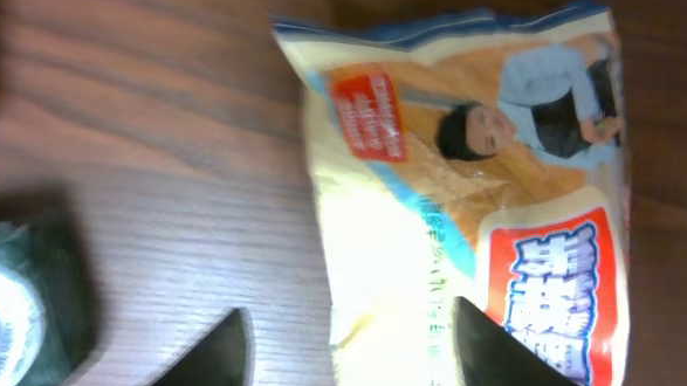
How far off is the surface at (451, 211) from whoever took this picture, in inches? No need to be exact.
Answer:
Its depth is about 5 inches.
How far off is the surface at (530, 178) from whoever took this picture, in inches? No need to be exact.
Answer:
Its depth is about 5 inches.
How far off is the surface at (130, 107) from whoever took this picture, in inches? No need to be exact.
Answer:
Its depth is about 6 inches.
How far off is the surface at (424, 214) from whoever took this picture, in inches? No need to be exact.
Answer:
Its depth is about 5 inches.
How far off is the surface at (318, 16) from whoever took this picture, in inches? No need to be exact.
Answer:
Its depth is about 6 inches.
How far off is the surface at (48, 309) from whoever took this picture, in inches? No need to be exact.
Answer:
Its depth is about 5 inches.
